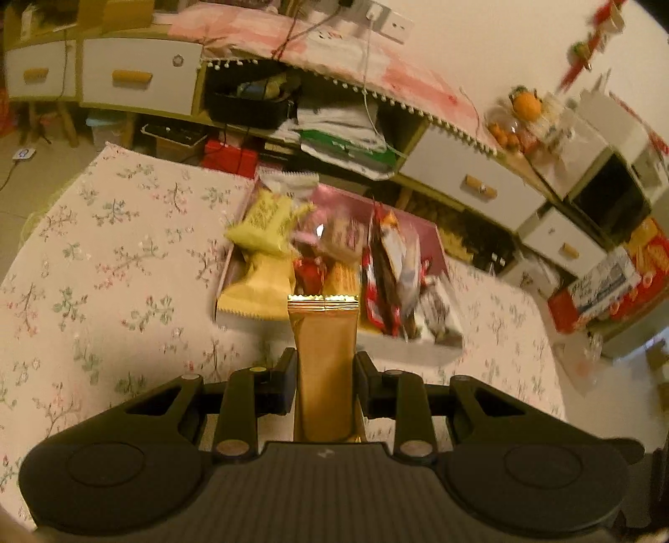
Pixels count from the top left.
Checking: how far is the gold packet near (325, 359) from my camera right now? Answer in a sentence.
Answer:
Seen from the camera, the gold packet near (325, 359) lies at a depth of 146 mm.
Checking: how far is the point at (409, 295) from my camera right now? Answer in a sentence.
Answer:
Seen from the camera, the point at (409, 295) lies at a depth of 304 mm.
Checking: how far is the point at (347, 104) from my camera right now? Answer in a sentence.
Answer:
Seen from the camera, the point at (347, 104) lies at a depth of 692 mm.
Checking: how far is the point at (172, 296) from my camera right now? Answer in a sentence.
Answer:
Seen from the camera, the point at (172, 296) lies at a depth of 265 mm.
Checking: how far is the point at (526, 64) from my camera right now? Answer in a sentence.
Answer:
Seen from the camera, the point at (526, 64) lies at a depth of 650 mm.
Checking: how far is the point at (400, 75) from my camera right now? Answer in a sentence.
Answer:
Seen from the camera, the point at (400, 75) lies at a depth of 601 mm.
